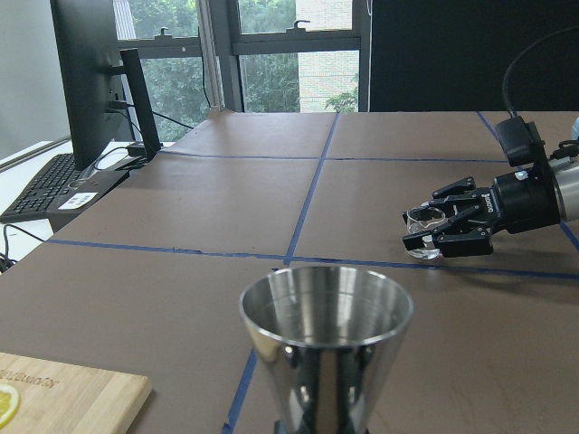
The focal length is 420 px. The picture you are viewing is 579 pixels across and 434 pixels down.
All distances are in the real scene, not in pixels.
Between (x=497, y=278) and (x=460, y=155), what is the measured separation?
456 mm

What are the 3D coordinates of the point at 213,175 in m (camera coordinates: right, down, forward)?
(-0.160, -0.092, 0.886)

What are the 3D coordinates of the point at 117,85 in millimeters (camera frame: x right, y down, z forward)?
(-450, -350, 1095)

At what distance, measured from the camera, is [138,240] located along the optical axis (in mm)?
662

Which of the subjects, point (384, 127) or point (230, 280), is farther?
point (384, 127)

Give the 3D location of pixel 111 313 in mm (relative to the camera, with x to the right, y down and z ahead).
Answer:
(-217, 114, 512)

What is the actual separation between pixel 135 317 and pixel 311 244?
0.262m

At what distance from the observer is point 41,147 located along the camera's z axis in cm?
141.3

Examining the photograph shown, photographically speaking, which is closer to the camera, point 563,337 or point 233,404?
point 233,404

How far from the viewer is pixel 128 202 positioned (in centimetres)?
78.5

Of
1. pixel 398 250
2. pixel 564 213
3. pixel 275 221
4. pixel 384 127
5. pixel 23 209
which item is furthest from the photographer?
pixel 384 127

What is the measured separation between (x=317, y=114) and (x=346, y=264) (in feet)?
2.612

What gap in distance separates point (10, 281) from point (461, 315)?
0.591 m

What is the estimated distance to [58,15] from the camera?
0.738 meters

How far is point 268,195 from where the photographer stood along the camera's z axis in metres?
0.782

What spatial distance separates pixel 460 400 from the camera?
1.245 feet

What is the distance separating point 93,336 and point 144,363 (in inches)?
3.26

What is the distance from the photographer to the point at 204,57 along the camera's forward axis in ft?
4.099

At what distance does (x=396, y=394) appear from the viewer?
1.274 ft

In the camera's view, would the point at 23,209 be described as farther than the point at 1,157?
No

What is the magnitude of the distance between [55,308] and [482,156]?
0.834m

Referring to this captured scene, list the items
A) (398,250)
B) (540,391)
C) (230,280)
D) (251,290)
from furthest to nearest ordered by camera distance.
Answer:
(398,250) → (230,280) → (540,391) → (251,290)

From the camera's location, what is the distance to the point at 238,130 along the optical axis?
116.5cm
